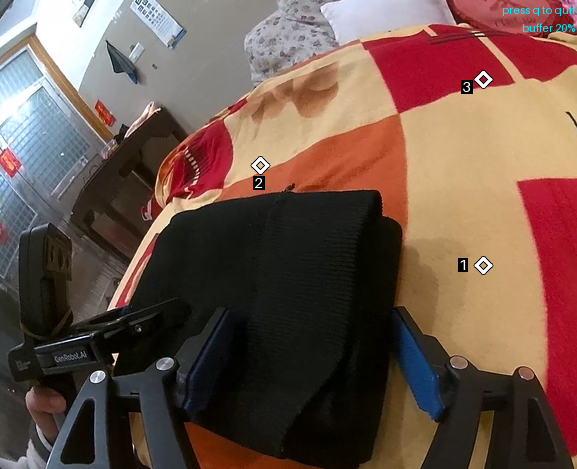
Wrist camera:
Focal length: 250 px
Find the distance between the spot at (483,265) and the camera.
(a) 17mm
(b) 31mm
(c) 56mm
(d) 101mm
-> (d)
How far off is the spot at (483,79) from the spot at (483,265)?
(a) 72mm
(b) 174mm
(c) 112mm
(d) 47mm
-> (b)
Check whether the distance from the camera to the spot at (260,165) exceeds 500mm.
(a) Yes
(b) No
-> (b)
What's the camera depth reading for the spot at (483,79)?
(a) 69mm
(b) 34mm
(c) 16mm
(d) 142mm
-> (d)
